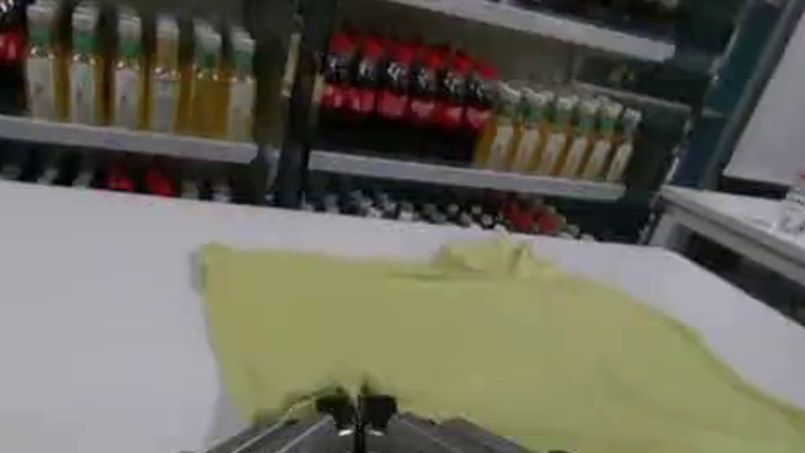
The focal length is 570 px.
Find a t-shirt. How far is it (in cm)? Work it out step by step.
Location: (526, 362)
Edges: (206, 303), (772, 393)
Size in pixels = sqrt((772 - 206)^2 + (393 - 303)^2) = 573 px
True size: about 54.0 cm
Distance from the camera = focal length * true size / size in pixels = 570 * 54.0 / 573 = 53.7 cm
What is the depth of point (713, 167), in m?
2.318
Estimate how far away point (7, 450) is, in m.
0.307
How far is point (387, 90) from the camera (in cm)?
122.0
